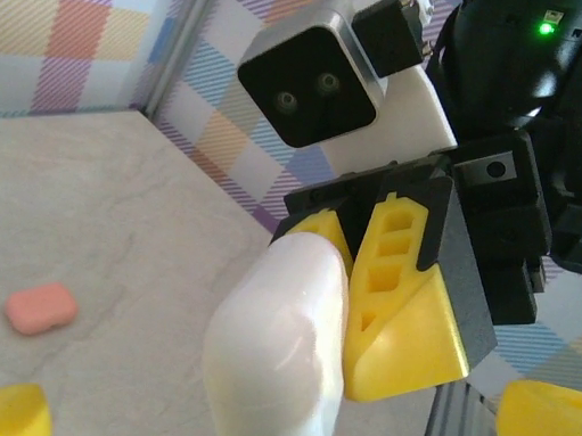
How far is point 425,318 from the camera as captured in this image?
11.5cm

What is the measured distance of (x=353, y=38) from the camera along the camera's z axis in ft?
0.50

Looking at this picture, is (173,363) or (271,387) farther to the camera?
(173,363)

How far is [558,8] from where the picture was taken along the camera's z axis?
0.18 m

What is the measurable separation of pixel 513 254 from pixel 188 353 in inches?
15.53

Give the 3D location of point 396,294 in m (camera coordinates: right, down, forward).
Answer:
(0.027, 0.020, 0.117)

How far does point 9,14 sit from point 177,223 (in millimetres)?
331

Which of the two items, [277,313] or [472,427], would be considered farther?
[472,427]

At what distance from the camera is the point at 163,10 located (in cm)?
75.8

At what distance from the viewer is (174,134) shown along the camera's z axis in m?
0.89

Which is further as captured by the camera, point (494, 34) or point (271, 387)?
point (494, 34)

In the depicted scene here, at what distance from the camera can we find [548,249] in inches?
6.11

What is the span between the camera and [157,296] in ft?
1.69

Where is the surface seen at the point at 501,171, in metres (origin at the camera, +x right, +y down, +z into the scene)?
(0.073, -0.016, 0.159)

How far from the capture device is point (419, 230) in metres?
0.13

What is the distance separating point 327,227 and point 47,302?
1.166 feet

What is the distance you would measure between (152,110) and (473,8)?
0.77 metres

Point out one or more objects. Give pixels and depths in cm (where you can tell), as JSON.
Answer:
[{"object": "salmon-pink pebble-like case", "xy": [41, 307], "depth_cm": 39.6}, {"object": "white charging case", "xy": [278, 379]}]
